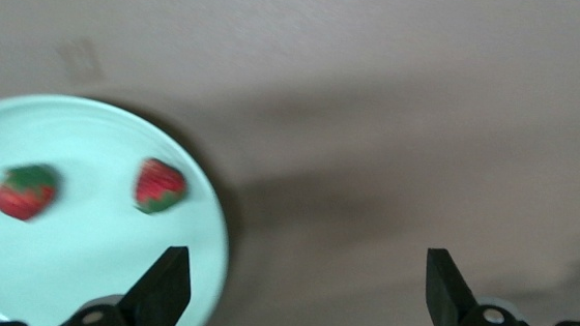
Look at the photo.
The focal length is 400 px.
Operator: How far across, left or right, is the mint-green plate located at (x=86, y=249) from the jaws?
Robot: Estimate: 160 mm left.
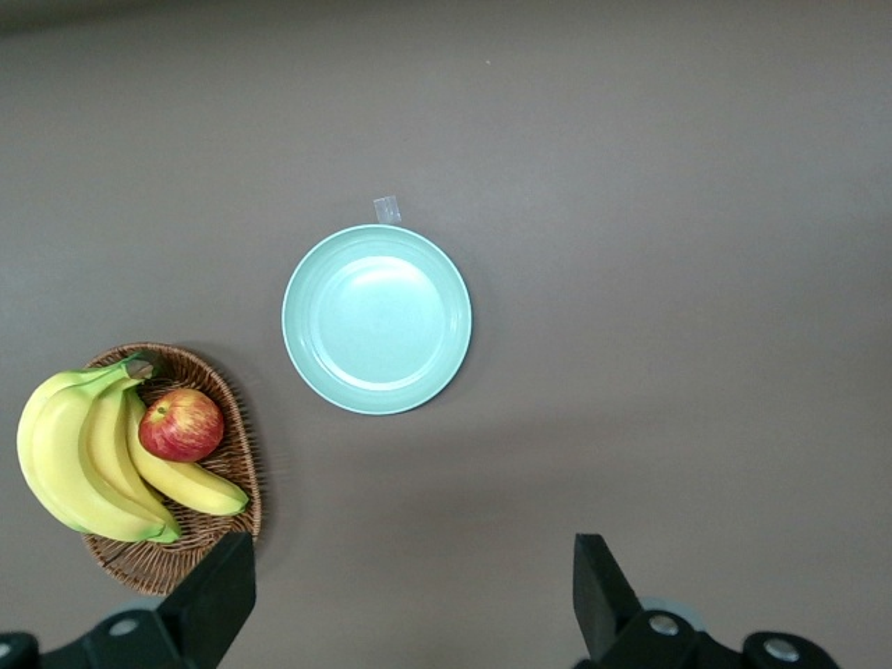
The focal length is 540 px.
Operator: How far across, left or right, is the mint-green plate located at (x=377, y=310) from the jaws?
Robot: Estimate: 69 mm left.
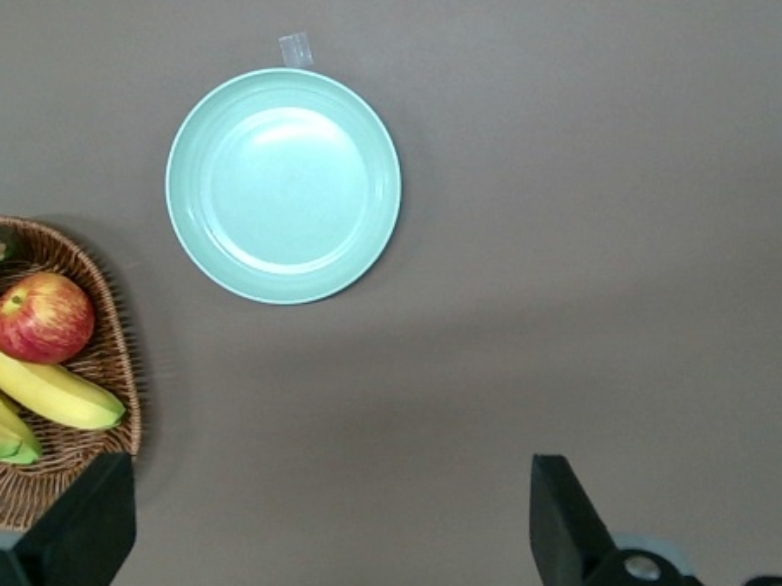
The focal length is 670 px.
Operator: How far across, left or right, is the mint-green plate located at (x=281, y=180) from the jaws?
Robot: Estimate: 74 mm left.
